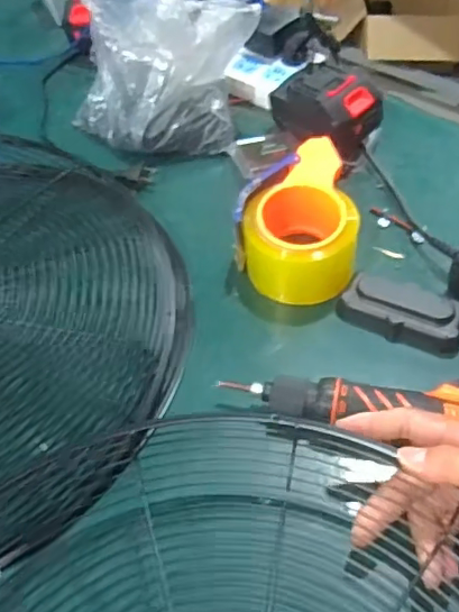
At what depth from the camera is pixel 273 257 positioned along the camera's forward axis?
573 mm

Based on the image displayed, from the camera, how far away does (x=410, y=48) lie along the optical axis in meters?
1.845

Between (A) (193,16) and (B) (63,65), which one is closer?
(A) (193,16)

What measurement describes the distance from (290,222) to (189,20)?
244 mm

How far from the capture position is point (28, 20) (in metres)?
0.938

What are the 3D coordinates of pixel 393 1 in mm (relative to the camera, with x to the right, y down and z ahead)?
(554, -1027, 2074)

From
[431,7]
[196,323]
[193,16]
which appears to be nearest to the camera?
[196,323]

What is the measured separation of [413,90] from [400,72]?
7.4 centimetres

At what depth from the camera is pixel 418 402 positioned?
472mm

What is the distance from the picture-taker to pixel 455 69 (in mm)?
2065

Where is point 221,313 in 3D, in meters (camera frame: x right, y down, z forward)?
(-0.007, 0.007, 0.581)

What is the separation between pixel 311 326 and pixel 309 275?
0.046 metres

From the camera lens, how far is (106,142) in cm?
74.1

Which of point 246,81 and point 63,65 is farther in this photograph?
point 63,65

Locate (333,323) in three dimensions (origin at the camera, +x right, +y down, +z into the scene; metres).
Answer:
(0.093, 0.016, 0.563)

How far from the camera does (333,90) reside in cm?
64.4

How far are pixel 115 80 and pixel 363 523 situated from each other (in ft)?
1.729

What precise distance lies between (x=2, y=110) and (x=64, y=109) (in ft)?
0.259

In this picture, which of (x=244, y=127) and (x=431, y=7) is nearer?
(x=244, y=127)

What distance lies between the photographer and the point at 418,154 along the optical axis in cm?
68.9

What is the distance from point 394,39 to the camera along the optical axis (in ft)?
6.003

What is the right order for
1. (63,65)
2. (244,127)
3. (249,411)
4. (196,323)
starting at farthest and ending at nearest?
(63,65) → (244,127) → (196,323) → (249,411)

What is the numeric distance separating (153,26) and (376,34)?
4.453 ft
